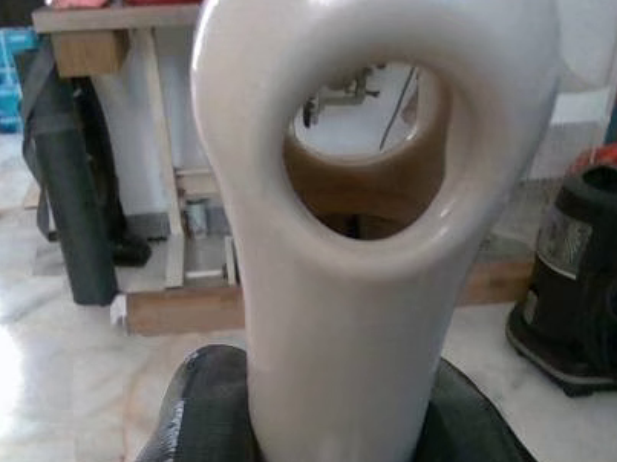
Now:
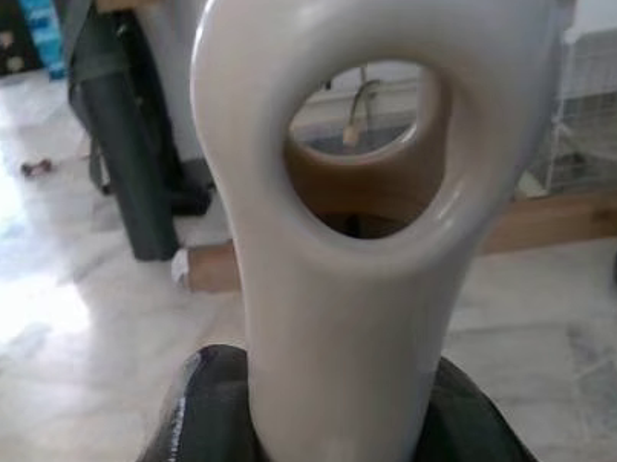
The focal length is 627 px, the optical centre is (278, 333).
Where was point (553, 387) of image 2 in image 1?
hidden
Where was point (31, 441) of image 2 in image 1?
out of view
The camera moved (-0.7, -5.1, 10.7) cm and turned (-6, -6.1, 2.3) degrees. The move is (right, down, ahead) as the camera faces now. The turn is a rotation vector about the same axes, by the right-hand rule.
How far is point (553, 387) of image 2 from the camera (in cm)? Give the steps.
Match in image 1: hidden, so can't triangulate
Depth by eye ≈ 105.2 cm
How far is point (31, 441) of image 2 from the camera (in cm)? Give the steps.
Match in image 1: out of view, so can't triangulate
Depth by eye ≈ 112.1 cm
